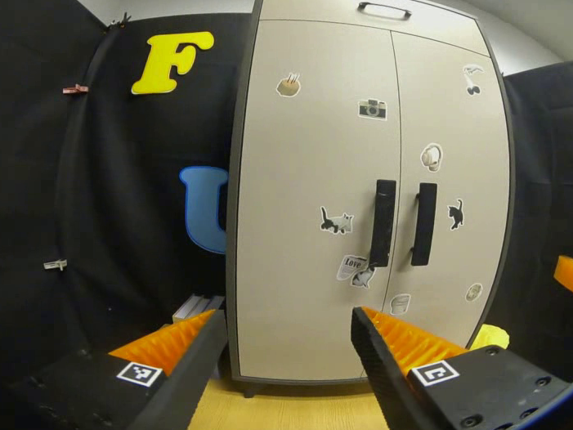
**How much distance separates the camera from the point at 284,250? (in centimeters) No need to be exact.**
41 centimeters.

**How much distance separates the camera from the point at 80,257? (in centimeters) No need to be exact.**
73 centimeters.

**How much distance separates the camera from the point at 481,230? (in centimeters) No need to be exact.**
39 centimeters.

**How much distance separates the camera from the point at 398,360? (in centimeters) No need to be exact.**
9 centimeters.

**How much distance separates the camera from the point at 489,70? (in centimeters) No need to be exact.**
35 centimeters.

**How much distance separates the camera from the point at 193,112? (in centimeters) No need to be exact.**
75 centimeters.

